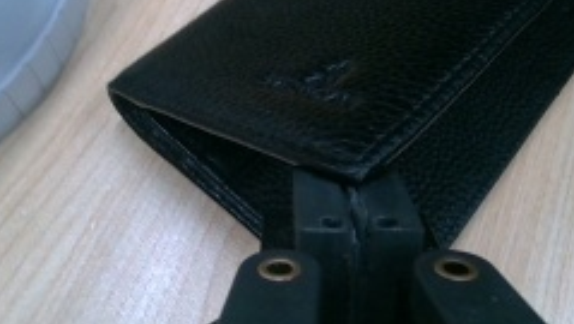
I'd like to know which is nearer the camera: the spot at (407,212) or the spot at (250,8). Use a full sentence. Comparing the spot at (407,212) and the spot at (250,8), the smaller distance from the camera belongs to the spot at (407,212).
Find the distance between the spot at (90,210) and the spot at (126,1). Report lengths in inches. No need to be exact. Use a full sentence. The spot at (126,1) lies at a distance from the spot at (90,210) of about 3 inches.
Distance, the spot at (250,8) to the spot at (34,190), in inches? No need to be exact. Use a full sentence. The distance separating the spot at (250,8) and the spot at (34,190) is roughly 3 inches.
The spot at (409,272) is how far from the camera, in inches? No need to be exact. Use a full sentence. Looking through the camera, the spot at (409,272) is about 3 inches away.
Does the spot at (126,1) lie beyond 10 inches of the camera? no
What's the distance from my viewpoint to the spot at (145,145), in inches? No need to be exact. Use a full sentence. The spot at (145,145) appears at a camera distance of 6 inches.
Estimate how far from the lens the spot at (90,210) is. Report lengths in inches. No need to be exact. Use a full sentence. The picture puts the spot at (90,210) at a depth of 6 inches.
How far into the scene is the spot at (34,190), counting from the camera, in inches? No need to be exact. Use a full sentence. The distance between the lens and the spot at (34,190) is 6 inches.
